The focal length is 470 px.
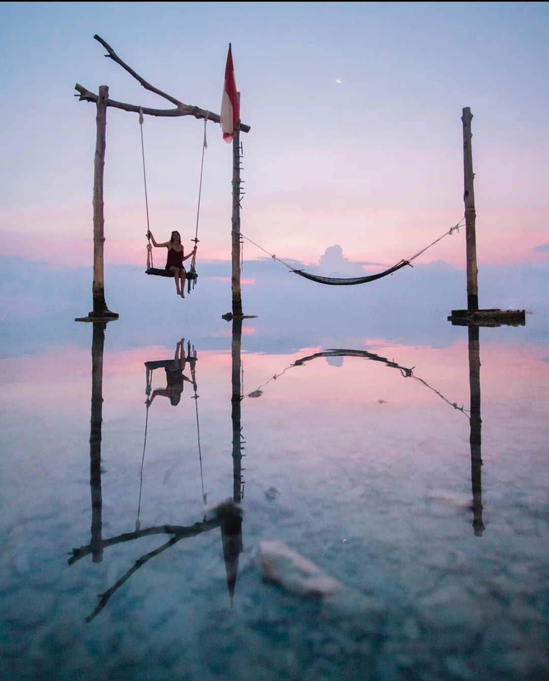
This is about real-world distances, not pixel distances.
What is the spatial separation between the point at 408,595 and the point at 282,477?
1226 mm

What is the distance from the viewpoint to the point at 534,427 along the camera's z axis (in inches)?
152

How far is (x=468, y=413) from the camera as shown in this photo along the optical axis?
174 inches

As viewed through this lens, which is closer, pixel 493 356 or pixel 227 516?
pixel 227 516

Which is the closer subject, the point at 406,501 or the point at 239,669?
the point at 239,669

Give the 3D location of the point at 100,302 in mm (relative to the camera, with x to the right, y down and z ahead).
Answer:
(-5288, -1150, 14414)

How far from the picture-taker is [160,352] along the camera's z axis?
10.5m

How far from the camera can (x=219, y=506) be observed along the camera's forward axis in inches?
95.9

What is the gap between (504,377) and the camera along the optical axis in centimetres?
637

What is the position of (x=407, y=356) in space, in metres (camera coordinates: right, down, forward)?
(2.65, 0.31, 9.44)

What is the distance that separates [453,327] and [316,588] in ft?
59.0

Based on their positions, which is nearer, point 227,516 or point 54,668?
point 54,668

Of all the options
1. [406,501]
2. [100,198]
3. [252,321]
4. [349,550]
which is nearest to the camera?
[349,550]

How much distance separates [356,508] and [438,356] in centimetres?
719

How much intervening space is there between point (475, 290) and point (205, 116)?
9.53m

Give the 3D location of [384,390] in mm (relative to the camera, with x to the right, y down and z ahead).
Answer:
(1318, 594, 5684)

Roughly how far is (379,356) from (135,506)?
24.2 feet

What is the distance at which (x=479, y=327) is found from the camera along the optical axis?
16.8 m

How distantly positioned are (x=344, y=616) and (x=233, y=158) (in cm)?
1530

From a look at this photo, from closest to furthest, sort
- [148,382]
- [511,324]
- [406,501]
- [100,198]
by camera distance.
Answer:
[406,501] → [148,382] → [100,198] → [511,324]

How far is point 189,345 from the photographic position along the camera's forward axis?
12062mm

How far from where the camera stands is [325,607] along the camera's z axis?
1.62 meters

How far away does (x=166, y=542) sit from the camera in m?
2.08
